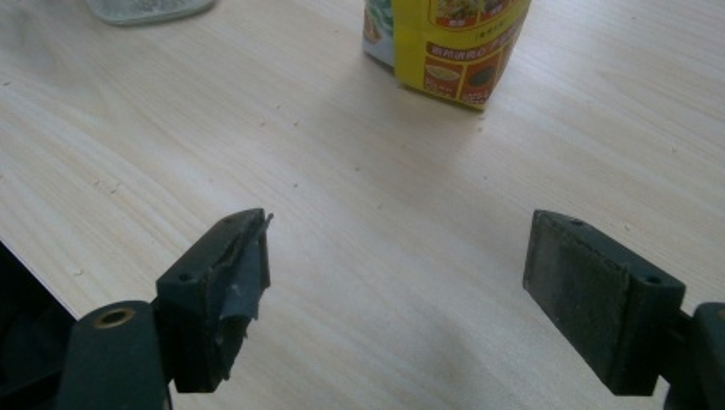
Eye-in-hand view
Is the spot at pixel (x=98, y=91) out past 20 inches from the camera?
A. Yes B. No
B. No
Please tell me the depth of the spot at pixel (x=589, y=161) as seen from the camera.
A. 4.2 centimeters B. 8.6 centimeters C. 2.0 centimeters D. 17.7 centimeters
D. 17.7 centimeters
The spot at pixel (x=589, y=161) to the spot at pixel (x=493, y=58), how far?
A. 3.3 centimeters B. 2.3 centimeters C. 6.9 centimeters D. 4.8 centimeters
C. 6.9 centimeters
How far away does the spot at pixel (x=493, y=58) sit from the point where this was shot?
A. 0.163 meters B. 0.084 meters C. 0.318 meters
A. 0.163 meters
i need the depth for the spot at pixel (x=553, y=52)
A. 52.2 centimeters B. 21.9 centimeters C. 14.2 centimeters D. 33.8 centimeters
B. 21.9 centimeters
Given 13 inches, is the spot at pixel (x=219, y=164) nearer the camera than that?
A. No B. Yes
B. Yes
